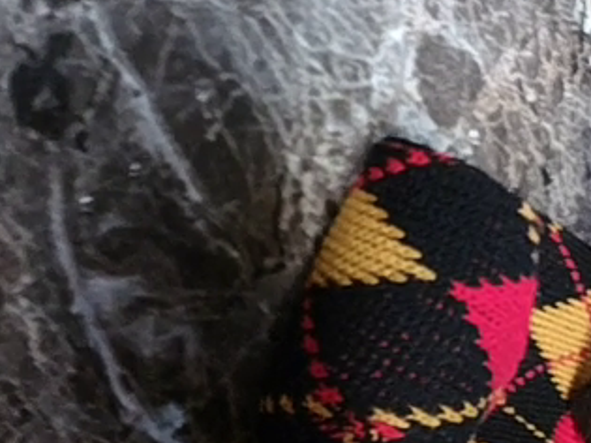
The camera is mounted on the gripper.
For point (289, 121) versus point (486, 164), the deeper object is point (486, 164).
Point (280, 6) appears at a camera distance of 8.9 centimeters.
From where the picture was taken, point (216, 53) is about 8.5 centimeters away.
Of point (563, 57) and point (124, 216), the one sitting further away is point (563, 57).
